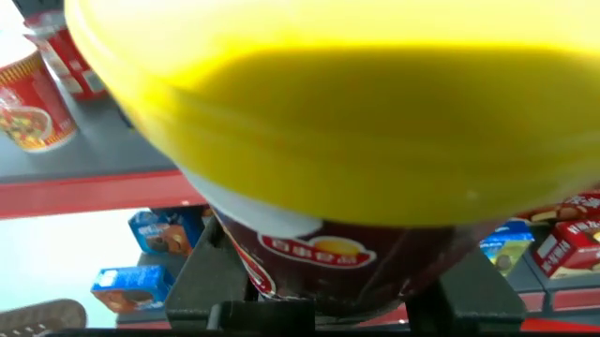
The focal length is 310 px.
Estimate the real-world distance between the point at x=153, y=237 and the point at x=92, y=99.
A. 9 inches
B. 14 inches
B
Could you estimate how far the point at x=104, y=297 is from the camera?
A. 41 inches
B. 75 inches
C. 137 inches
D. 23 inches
D
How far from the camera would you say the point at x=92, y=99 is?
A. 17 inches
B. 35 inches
A
